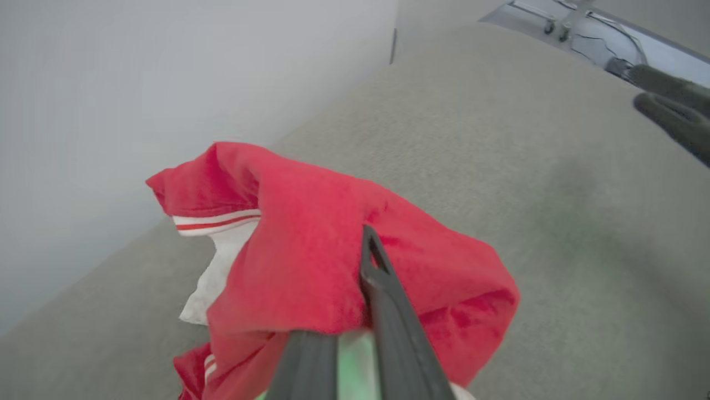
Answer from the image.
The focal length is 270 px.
> Which is the far one, pixel 528,119 or pixel 541,289?
Pixel 528,119 is farther.
> What's the depth to pixel 628,206?
The depth is 0.299 metres.
> Depth of pixel 487,143 from the viewer?
0.349 metres or so.
> Give the depth of pixel 143,314 relative to the camera.
It's roughly 0.249 metres from the lens.
> Which is farther away in this picture, pixel 574,134 or pixel 634,245?
Pixel 574,134, it's more distant.
